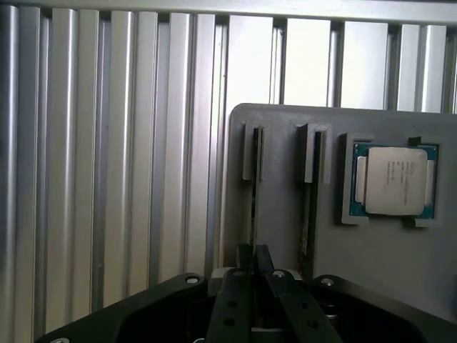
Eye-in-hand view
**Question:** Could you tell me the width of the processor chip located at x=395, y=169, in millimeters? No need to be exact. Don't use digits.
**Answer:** Thirty-seven millimetres.

